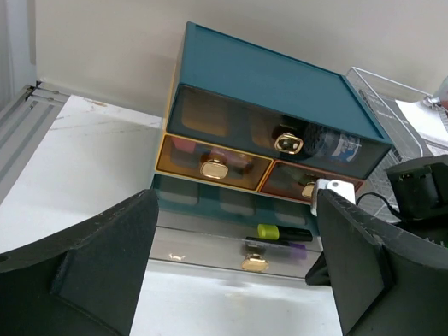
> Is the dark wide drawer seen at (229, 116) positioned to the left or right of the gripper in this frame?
left
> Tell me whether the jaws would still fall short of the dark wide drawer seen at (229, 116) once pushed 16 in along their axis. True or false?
false
